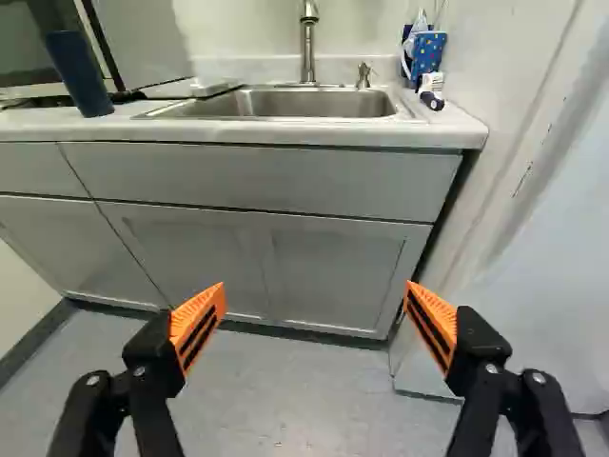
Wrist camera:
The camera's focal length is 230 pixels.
> What's the camera's distance to the faucet at pixel <309, 43>? Answer in a sentence.
In camera coordinates, the faucet at pixel <309, 43> has a depth of 73.1 cm.
> quick check: the dark blue cup at pixel <79, 75> or the point at <504, 136> closer to cam? Answer in a sentence.
Of the dark blue cup at pixel <79, 75> and the point at <504, 136>, the shallower in depth is the point at <504, 136>.
> What's the distance from my viewpoint to the blue box at pixel <428, 56>? Answer in a sentence.
The blue box at pixel <428, 56> is at a depth of 66.0 cm.
> What's the camera depth reading for the point at <407, 42>? Answer in a sentence.
Relative to the camera, the point at <407, 42> sits at a depth of 70.1 cm.
